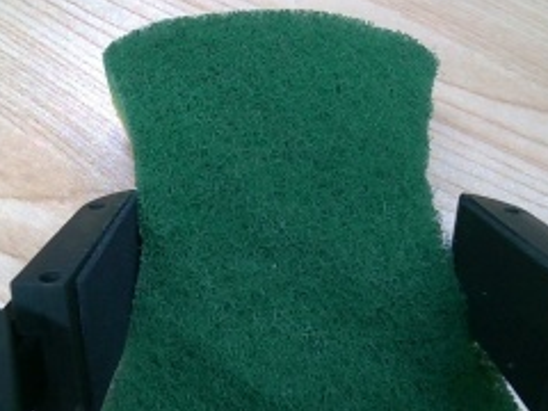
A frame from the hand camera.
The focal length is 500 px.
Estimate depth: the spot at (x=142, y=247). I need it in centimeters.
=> Close to 9.5 centimeters.
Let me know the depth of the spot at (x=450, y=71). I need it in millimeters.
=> I'd say 156 millimeters.
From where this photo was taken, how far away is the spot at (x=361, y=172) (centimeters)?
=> It's about 10.0 centimeters away.
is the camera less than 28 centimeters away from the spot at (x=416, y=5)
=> Yes
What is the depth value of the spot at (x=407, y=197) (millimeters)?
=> I'd estimate 100 millimeters.
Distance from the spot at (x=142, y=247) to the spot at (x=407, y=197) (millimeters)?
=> 53 millimeters or so.
